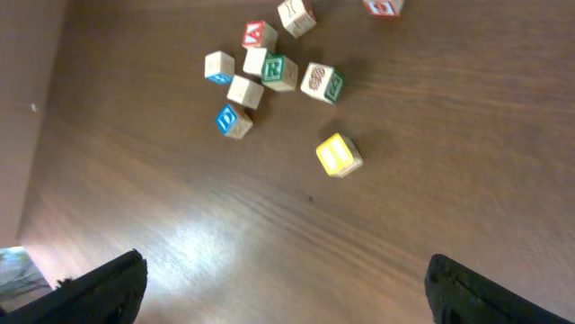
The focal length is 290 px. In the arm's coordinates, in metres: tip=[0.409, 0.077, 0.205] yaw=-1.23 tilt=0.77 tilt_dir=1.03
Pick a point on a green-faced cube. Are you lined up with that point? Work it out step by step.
Green-faced cube: pixel (280, 67)
Spot straight below the gripper: (404, 226)
Error right in the image: about -0.119 m
Error up in the image: about 0.174 m
Image right, in the arm's axes = (cos(yaw), sin(yaw)) = (cos(-1.23), sin(-1.23)) = (0.334, -0.942)
Image up, in the arm's axes = (-sin(yaw), cos(yaw)) = (0.942, 0.334)
Move = error right * image right + error up * image up = -0.119 * (0.334, -0.942) + 0.174 * (0.942, 0.334) = (0.124, 0.170) m
New position = tip + move = (0.409, 0.077) + (0.124, 0.170) = (0.533, 0.247) m
Length of the move = sqrt(0.124^2 + 0.170^2) = 0.210 m
Lined up (within 0.02 m)? 0.210 >= 0.02, so no
